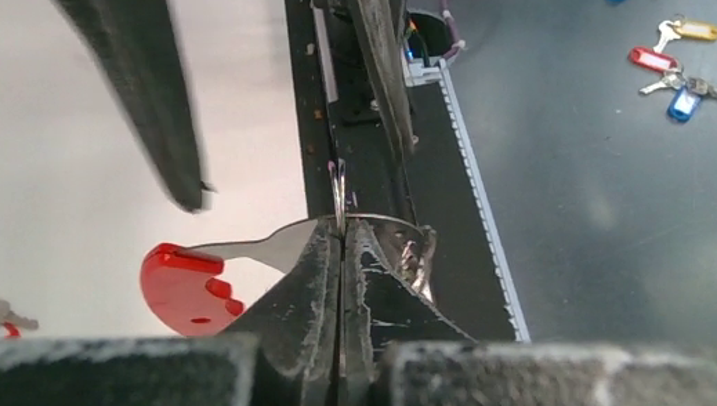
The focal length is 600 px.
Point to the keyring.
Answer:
(339, 189)

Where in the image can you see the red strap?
(183, 287)

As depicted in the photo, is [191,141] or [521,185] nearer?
[191,141]

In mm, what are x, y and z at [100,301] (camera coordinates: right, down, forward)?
(-221, 84, 509)

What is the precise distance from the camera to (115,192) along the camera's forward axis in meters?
0.56

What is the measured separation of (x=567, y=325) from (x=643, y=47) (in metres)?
0.33

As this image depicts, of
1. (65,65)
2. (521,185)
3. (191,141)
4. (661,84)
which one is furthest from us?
(65,65)

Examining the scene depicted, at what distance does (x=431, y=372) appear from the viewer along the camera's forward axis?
34 mm

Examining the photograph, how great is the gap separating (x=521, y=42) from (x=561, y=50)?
1.70 inches

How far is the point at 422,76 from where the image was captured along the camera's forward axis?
2.019 feet

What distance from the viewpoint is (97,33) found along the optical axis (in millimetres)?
120

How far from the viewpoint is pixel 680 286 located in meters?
0.50

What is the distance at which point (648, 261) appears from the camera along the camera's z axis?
510mm

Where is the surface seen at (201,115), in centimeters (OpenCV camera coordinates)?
(-16.3, -9.1, 60.5)

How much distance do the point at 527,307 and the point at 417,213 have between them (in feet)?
0.40

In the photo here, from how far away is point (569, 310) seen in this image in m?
0.49

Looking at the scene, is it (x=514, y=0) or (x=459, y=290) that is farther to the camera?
(x=514, y=0)

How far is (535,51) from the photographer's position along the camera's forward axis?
24.85 inches

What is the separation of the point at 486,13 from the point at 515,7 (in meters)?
0.04
